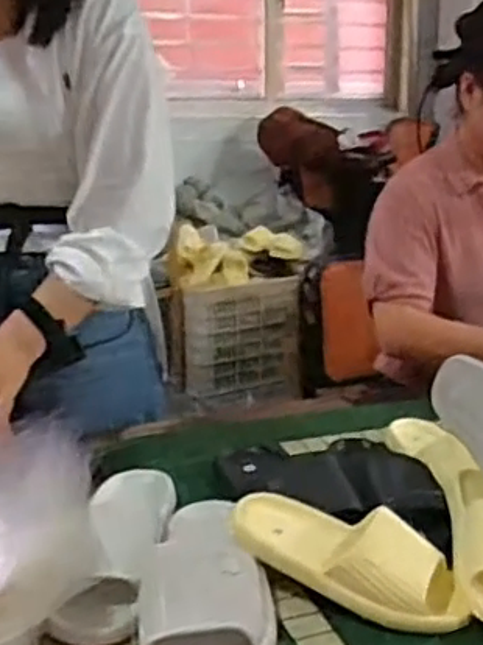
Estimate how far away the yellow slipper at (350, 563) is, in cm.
86.2
